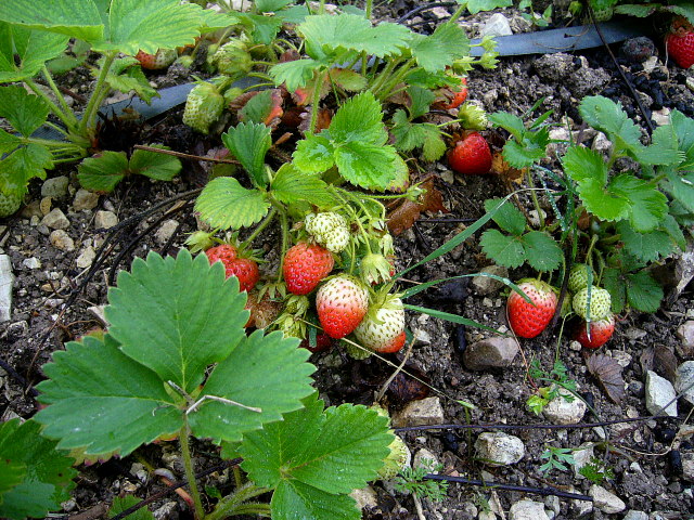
1. Quick one: is the ripe red strawberry at pixel column 342, row 304 under 1 cm wide?
[1] No
[2] Yes
[1] No
2. How wide is the drooping leaf at pixel column 231, row 204 from the gripper's point of view?
[1] 2.3 cm
[2] 6.0 cm
[3] 3.8 cm
[4] 9.6 cm
[3] 3.8 cm
3. Of the two, the gray rock at pixel column 490, row 353 and the trifoliate strawberry leaf at pixel column 319, row 447, which is closest to the camera?
[1] the gray rock
[2] the trifoliate strawberry leaf
[2] the trifoliate strawberry leaf
4. Give me the width of the green strawberry at pixel column 203, row 106, please.
[1] 1.2 cm
[2] 4.4 cm
[3] 0.6 cm
[4] 2.3 cm
[4] 2.3 cm
5. Actual length of the gray rock at pixel column 490, row 353, please.
[1] 3.3 cm
[2] 2.1 cm
[1] 3.3 cm
6. What distance is the green strawberry at pixel column 203, row 106 from the camera at?
[1] 55.2 cm
[2] 180.4 cm
[3] 99.8 cm
[4] 30.5 cm
[1] 55.2 cm
